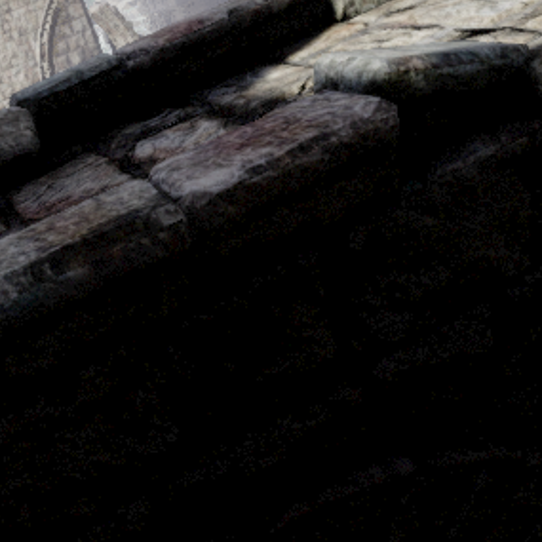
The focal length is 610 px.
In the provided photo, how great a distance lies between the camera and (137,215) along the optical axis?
1319mm

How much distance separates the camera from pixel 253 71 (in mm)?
3090

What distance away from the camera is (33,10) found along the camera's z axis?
2022cm

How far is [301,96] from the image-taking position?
2582 millimetres

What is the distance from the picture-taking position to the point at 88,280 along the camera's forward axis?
4.13 feet

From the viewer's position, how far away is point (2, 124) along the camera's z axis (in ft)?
8.75

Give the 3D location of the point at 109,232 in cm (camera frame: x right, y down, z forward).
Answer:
(-35, -8, 128)

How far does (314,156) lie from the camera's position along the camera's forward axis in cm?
146

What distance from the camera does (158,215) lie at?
51.8 inches

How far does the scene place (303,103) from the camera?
1.65 m

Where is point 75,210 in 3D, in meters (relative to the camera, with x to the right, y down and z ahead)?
(-0.48, -0.14, 1.43)
